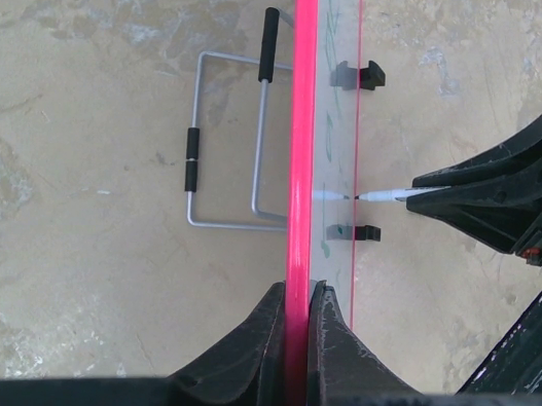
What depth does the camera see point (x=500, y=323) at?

Looks like 451 mm.

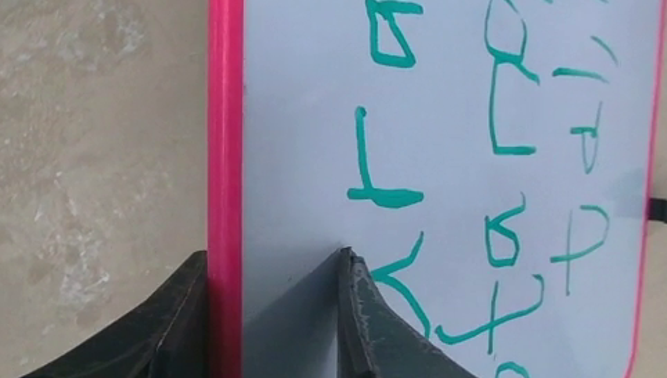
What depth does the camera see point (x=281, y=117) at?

Looks like 128 mm.

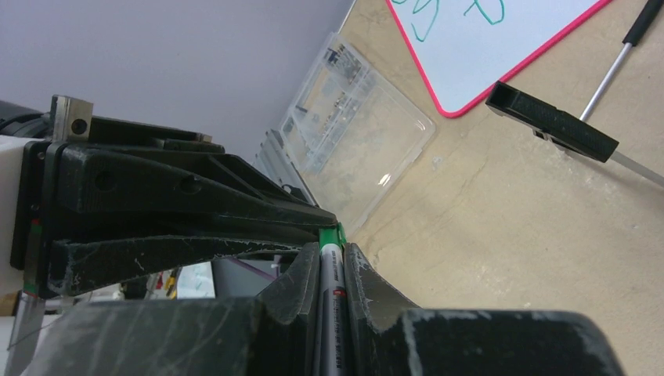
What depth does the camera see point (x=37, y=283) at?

Looks like 124 mm.

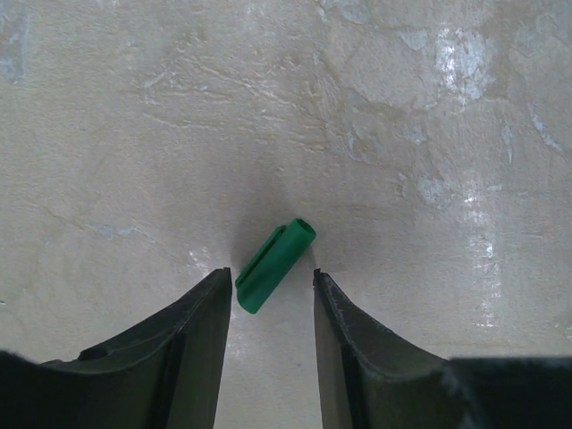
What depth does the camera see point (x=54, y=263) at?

Looks like 167 mm.

